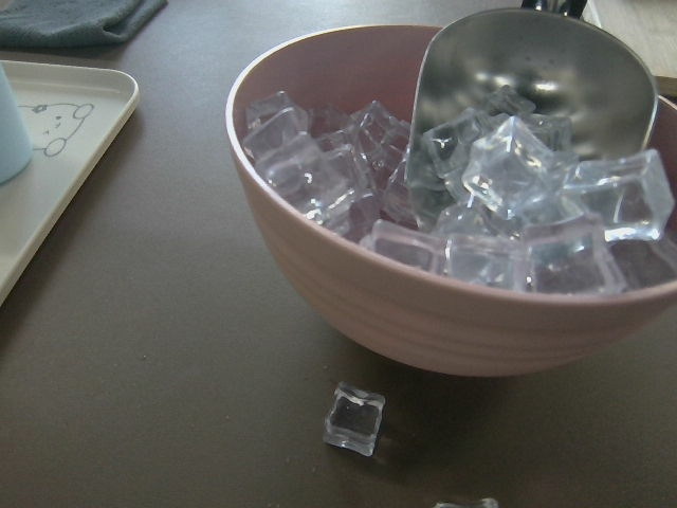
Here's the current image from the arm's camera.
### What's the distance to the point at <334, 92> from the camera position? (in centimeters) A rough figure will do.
approx. 25cm

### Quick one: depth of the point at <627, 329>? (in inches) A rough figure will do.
approx. 6in

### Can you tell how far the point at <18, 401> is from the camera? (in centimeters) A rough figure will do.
approx. 23cm

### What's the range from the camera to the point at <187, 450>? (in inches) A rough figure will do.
approx. 8in

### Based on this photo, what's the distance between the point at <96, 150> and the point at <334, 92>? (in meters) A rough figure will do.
approx. 0.17m

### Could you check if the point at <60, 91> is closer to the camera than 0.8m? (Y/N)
Y

